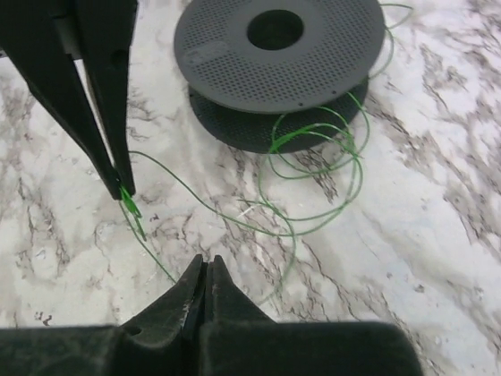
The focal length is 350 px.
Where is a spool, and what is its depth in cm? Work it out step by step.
Pixel: (258, 60)
Edges: (184, 76), (367, 76)
Size in the image = 367 - 184 = 183 px
Real size ≈ 16.1 cm
Distance from the camera = focal length * real size / size in the image = 350 * 16.1 / 183 = 30.8 cm
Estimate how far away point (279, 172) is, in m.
0.348
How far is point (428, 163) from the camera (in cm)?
33.0
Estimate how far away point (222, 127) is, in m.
0.372
